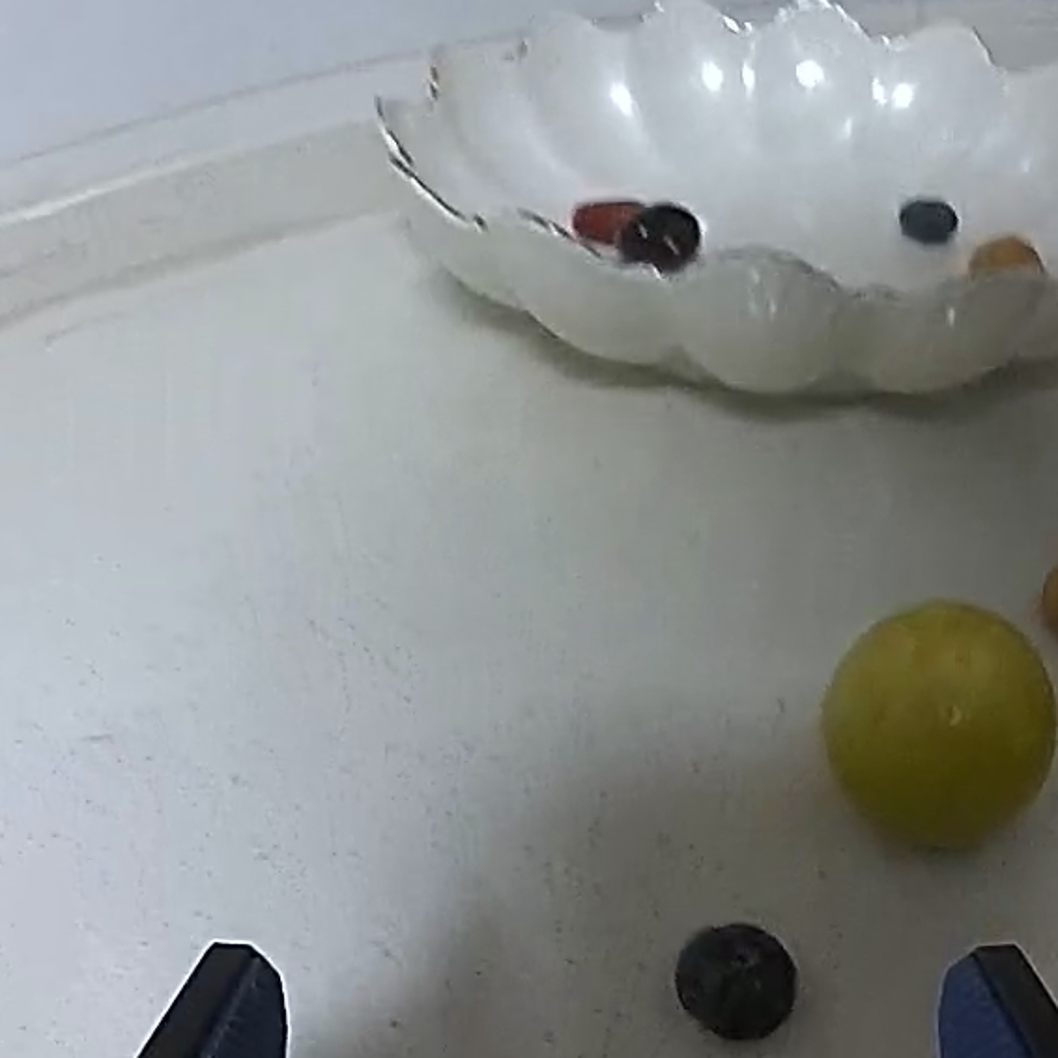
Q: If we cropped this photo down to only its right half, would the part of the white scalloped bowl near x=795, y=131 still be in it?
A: yes
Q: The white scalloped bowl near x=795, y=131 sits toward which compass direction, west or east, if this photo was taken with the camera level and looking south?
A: west
